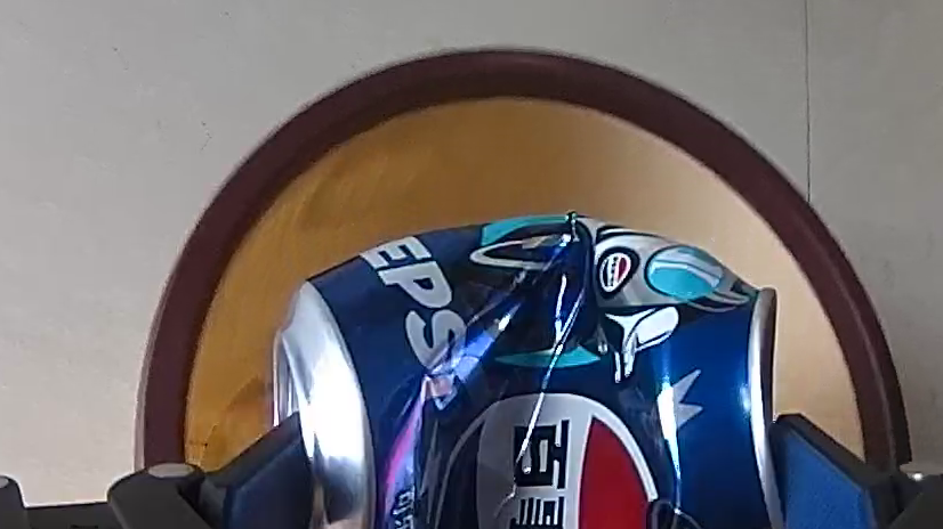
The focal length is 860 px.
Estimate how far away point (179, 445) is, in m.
0.18
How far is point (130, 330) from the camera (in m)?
0.41
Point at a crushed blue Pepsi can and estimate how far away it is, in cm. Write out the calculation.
Position in the image: (534, 408)
Endpoints: (306, 448), (769, 420)
Span in the image = sqrt((769 - 306)^2 + (448 - 420)^2) = 464 px
Real span: about 7.2 cm
Distance from the camera = focal length * real span / span in the image = 860 * 7.2 / 464 = 13.3 cm
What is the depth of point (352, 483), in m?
0.12
